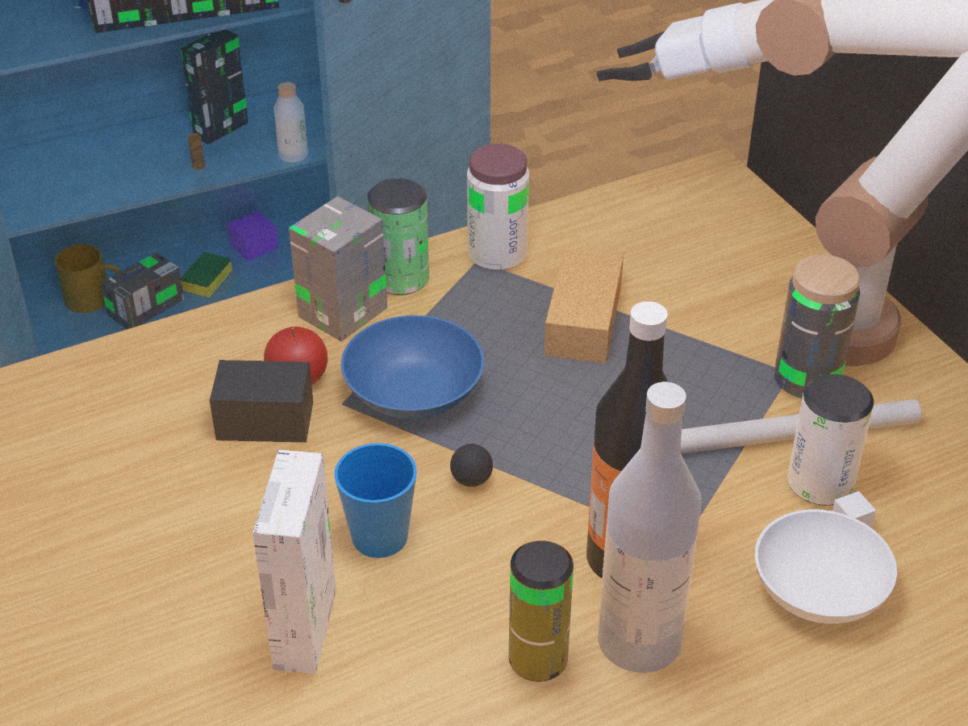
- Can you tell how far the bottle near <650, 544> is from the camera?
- 4.1 feet
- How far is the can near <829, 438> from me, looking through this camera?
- 4.7 feet
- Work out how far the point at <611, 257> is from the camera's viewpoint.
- 5.6 feet
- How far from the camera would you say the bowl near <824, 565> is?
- 4.7 feet
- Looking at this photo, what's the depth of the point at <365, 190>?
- 8.2 feet
